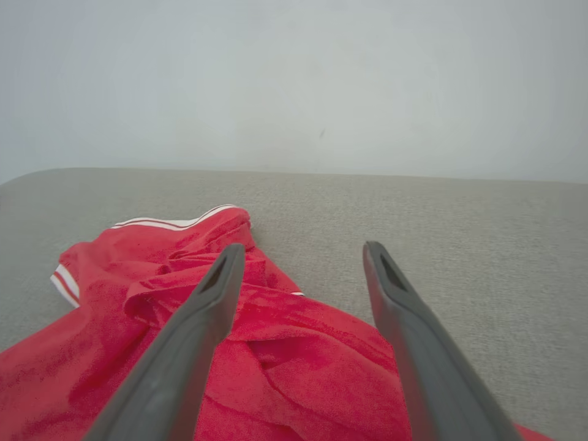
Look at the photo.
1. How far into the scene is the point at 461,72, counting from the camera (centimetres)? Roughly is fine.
Looks like 44 centimetres.
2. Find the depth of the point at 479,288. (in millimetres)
I'd estimate 223 millimetres.
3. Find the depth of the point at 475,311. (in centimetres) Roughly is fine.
Its depth is about 21 centimetres.
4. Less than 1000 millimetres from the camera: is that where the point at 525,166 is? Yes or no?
yes
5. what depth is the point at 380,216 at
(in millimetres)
I'd estimate 317 millimetres.
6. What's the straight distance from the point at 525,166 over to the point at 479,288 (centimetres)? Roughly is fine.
The distance is about 38 centimetres.
